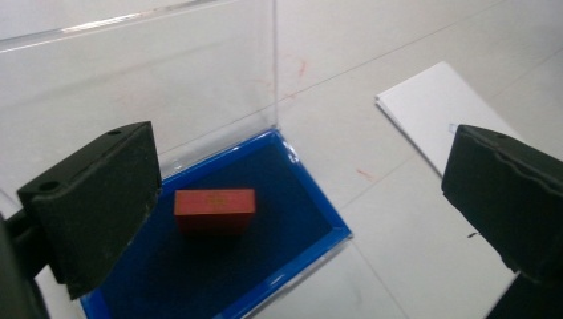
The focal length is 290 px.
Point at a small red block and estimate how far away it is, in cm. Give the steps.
Pixel: (215, 210)
Edges: (173, 212), (254, 212)
Size in the image = 254 - 173 = 81 px
Real size ~ 3.4 cm
Depth = focal length * real size / size in the image = 290 * 3.4 / 81 = 12.2 cm
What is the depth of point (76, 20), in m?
0.211
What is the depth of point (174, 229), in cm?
15.1
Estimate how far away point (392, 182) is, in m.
0.212
